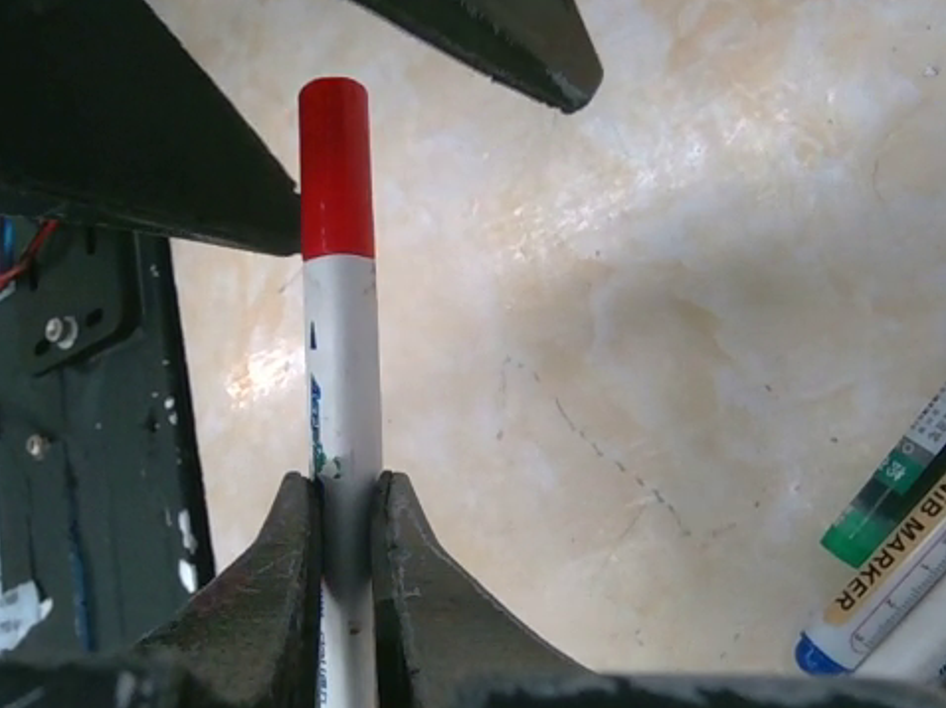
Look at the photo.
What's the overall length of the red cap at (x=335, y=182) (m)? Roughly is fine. 0.03m.
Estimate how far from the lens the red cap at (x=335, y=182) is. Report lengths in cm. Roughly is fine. 14cm.
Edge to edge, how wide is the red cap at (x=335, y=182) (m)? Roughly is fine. 0.01m.
